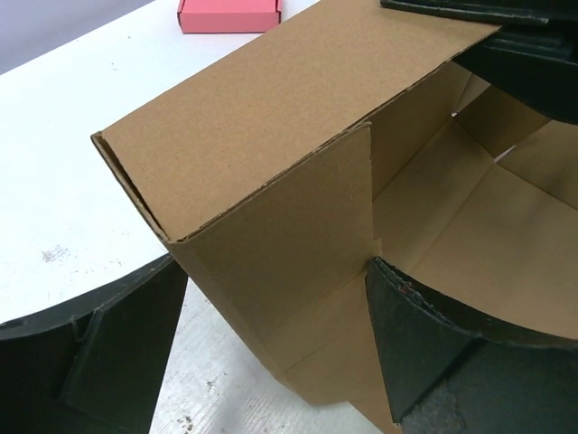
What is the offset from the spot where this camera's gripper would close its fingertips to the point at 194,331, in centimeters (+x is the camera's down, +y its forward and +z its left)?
(6.1, 10.1, 6.0)

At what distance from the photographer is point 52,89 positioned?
1.285 feet

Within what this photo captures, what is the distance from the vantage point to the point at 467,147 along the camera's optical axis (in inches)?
12.94

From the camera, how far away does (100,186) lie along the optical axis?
31.9 cm

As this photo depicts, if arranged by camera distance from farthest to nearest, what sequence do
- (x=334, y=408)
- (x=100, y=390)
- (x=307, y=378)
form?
(x=334, y=408)
(x=307, y=378)
(x=100, y=390)

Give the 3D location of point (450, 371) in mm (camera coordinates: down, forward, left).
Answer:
(30, 70, -33)

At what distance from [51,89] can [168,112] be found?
0.38 metres

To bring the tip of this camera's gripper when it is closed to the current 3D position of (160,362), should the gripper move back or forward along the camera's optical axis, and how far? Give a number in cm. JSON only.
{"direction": "back", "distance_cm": 2.9}

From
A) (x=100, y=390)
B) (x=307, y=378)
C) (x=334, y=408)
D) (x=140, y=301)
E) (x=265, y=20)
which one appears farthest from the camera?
(x=265, y=20)

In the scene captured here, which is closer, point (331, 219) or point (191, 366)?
point (331, 219)

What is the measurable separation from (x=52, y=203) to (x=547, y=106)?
352 millimetres

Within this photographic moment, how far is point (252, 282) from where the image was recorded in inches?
4.41

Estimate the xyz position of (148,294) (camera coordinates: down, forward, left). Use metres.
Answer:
(0.023, 0.110, 0.043)

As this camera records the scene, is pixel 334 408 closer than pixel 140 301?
No

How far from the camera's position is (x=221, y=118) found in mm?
105

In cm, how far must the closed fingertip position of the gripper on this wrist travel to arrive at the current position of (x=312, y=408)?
12.9

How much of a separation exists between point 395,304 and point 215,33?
1.486ft

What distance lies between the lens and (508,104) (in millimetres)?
289

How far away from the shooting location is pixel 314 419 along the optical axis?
0.728 feet

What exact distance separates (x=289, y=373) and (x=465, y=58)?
161 mm

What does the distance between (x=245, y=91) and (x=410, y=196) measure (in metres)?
0.23

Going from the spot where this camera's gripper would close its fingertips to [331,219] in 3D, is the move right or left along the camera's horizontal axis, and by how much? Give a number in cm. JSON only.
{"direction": "right", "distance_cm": 1.9}

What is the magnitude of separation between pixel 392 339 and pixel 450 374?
0.04 m

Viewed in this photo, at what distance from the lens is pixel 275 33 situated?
0.12m

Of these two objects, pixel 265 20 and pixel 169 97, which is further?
pixel 265 20

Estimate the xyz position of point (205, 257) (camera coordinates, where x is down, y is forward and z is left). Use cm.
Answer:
(0.9, 9.3, 2.1)

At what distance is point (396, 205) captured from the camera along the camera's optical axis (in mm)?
302
